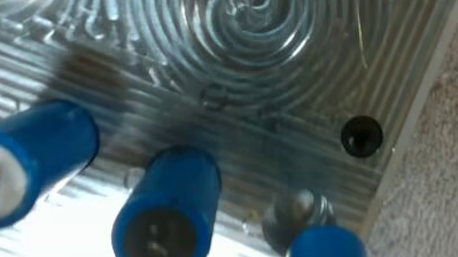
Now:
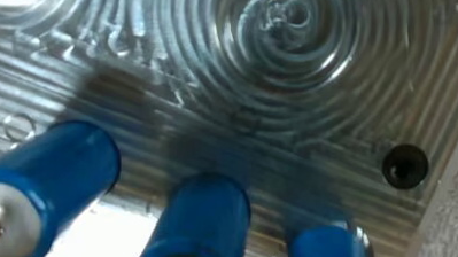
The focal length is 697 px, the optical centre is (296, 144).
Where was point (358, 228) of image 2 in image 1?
[323, 197]
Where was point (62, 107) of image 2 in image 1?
[44, 87]
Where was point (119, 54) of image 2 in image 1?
[96, 37]
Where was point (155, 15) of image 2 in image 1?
[128, 1]
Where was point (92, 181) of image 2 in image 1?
[73, 151]
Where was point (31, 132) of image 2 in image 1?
[16, 110]
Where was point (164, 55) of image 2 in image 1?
[137, 37]
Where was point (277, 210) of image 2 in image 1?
[245, 179]
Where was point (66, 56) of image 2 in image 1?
[46, 40]
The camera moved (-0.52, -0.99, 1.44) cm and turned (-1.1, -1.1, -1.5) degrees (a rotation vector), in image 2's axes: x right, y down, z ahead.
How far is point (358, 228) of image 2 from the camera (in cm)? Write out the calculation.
Same point in image 1: (323, 197)
Lens distortion: small
Without the rotation = (323, 197) rotated by (1.1, 1.1, 1.5) degrees = (335, 184)
Shift in y = 184 - 228 = -44 px
Pixels from centre = 184 - 144 = 40 px
Depth = (focal length * move down - pixels from centre * move ahead) / shift = (697 * (-0.99) - 40 * 1.44) / (-44) = (-690.03 - 57.6) / (-44) = -747.63 / (-44) = 17.0 cm
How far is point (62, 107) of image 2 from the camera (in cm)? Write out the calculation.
Same point in image 1: (44, 87)
Lens distortion: small
Without the rotation = (44, 87) rotated by (1.1, 1.1, 1.5) degrees = (60, 68)
Shift in y = 68 - 107 = -39 px
Pixels from centre = 68 - 144 = -76 px
Depth = (focal length * move down - pixels from centre * move ahead) / shift = (697 * (-0.99) - (-76) * 1.44) / (-39) = (-690.03 - (-109.44)) / (-39) = -580.59 / (-39) = 14.9 cm
